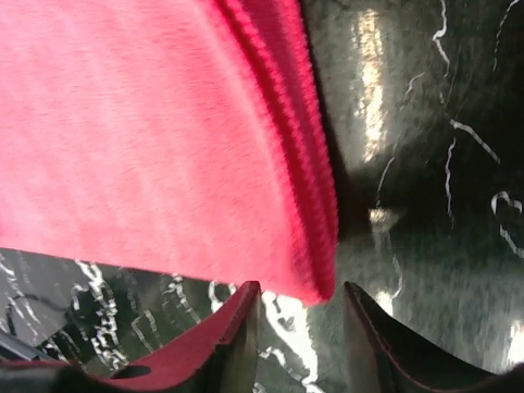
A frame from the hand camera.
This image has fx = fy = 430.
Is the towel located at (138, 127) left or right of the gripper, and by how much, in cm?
left: 6.2
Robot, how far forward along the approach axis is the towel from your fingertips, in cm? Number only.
5.6
